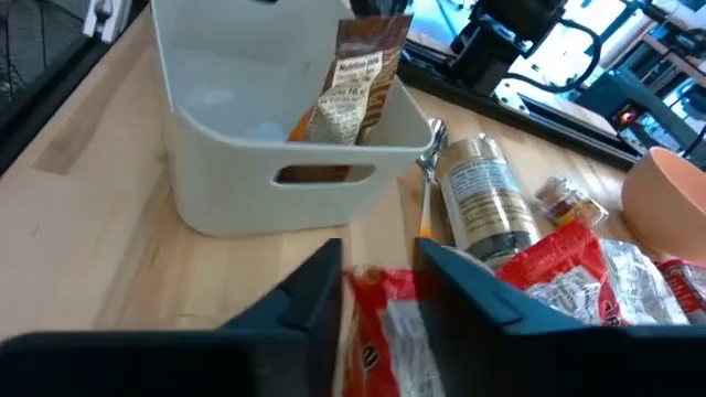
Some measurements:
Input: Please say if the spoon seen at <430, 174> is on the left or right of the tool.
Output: Right.
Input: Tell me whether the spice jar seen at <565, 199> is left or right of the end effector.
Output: Right.
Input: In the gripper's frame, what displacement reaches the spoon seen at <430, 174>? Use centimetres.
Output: 6.0 centimetres to the right, 3.8 centimetres down and 21.1 centimetres forward.
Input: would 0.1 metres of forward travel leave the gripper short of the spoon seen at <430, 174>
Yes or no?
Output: Yes.
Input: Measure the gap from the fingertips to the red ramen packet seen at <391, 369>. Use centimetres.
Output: Roughly 3.2 centimetres.
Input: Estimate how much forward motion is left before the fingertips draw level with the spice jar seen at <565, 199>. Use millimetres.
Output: Roughly 228 millimetres.
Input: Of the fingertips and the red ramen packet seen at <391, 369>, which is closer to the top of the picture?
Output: The fingertips.
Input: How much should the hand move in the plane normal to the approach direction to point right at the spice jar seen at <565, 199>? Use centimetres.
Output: 19.7 centimetres to the right and 6.8 centimetres down.
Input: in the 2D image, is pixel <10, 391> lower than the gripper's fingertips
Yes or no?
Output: Yes.
